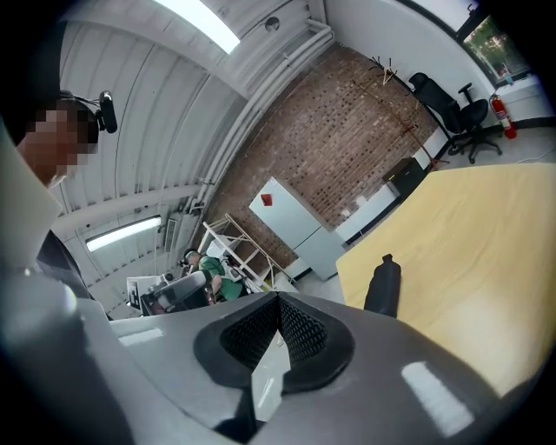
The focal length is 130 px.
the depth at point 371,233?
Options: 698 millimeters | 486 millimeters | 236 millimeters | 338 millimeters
486 millimeters
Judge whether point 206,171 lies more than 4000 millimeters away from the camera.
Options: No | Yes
No
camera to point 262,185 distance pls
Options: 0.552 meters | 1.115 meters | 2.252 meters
2.252 meters
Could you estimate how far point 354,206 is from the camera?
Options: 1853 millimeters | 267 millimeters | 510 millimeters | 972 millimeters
1853 millimeters
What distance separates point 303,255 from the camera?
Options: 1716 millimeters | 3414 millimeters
1716 millimeters
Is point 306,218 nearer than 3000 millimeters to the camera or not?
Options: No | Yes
Yes
